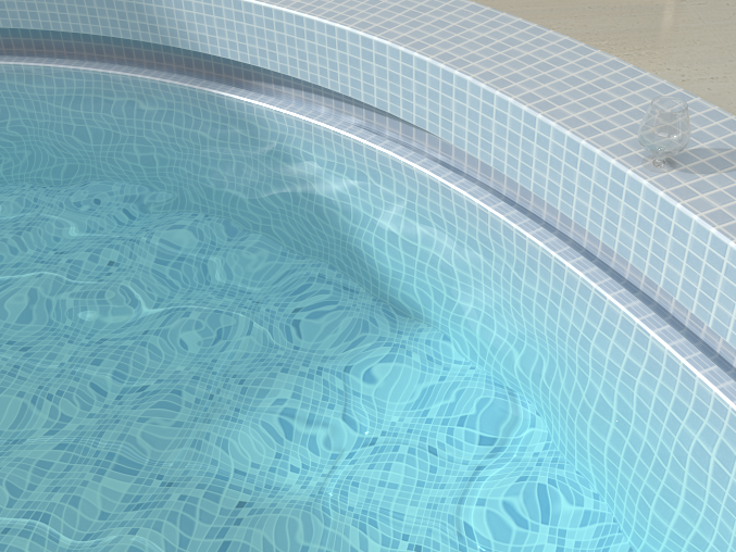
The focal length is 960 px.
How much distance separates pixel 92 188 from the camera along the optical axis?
2.62 metres

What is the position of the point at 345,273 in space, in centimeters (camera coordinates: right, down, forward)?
(-5, -1, 228)

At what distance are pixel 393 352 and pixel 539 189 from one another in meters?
0.54

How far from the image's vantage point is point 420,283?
7.36ft

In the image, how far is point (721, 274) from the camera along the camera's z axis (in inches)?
71.4

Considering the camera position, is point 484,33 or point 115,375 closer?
point 115,375

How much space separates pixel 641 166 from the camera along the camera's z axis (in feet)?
6.49

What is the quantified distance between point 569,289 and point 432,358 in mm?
392

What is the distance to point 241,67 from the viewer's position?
3.06 m

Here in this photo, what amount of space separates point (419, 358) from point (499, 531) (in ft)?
1.53

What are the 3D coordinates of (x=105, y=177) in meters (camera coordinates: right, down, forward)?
(-0.73, -0.27, 2.66)

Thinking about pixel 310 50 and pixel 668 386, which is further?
pixel 310 50

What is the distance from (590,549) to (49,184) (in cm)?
176

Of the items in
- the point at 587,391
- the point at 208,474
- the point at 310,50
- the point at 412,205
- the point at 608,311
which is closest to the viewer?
the point at 208,474

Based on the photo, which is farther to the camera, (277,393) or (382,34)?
(382,34)

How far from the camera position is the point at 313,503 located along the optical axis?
174cm

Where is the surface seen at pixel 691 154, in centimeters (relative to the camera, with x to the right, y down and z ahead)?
(67, -25, 201)

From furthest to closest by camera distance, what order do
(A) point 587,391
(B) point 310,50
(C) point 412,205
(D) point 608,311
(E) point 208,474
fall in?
(B) point 310,50
(C) point 412,205
(D) point 608,311
(A) point 587,391
(E) point 208,474

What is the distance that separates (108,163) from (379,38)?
0.85 m

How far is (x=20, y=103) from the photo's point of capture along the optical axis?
3.03m

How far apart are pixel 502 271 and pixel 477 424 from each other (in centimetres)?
50

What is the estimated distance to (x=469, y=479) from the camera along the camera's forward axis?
178 cm

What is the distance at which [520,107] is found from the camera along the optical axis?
221 centimetres
